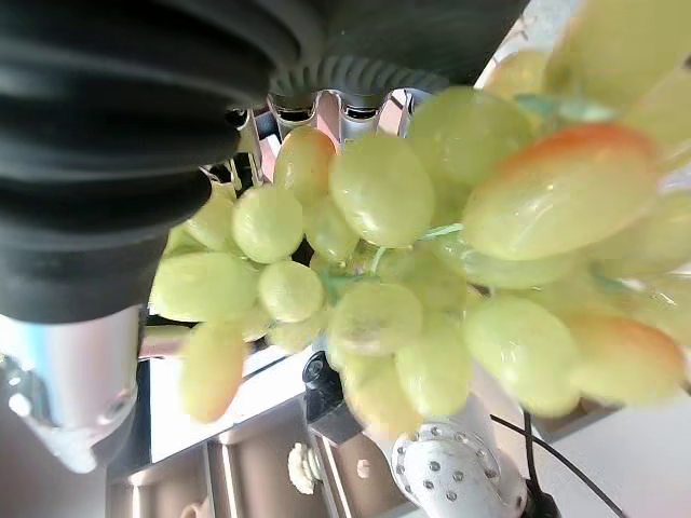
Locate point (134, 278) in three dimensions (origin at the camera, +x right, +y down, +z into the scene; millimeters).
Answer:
(-35, 1, 62)

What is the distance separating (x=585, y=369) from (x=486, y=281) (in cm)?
2.7

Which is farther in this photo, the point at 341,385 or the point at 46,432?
the point at 341,385

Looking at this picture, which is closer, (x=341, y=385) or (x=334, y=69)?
(x=334, y=69)

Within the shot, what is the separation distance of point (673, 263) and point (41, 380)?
0.125 meters

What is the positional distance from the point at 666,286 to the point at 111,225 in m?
0.107

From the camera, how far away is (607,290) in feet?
0.256

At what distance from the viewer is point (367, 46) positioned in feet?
0.234

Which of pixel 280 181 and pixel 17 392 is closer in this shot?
pixel 17 392

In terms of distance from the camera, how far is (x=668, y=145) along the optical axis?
5.9cm

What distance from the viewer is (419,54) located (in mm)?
73

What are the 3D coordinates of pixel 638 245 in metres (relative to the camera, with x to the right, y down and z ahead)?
(0.064, -0.006, 0.072)

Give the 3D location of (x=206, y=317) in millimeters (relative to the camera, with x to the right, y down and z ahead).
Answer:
(-33, 11, 92)

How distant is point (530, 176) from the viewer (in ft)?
0.201

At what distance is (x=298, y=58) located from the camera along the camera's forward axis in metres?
0.067

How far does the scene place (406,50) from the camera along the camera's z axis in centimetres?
7.2

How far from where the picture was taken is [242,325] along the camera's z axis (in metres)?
0.095

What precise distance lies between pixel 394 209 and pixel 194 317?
0.193 feet

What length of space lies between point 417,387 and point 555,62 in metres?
0.074

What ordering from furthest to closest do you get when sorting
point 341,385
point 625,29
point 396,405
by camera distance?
point 341,385, point 396,405, point 625,29

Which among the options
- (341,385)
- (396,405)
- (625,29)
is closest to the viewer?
(625,29)

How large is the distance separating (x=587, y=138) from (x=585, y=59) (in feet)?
0.073

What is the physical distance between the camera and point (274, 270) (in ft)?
0.300
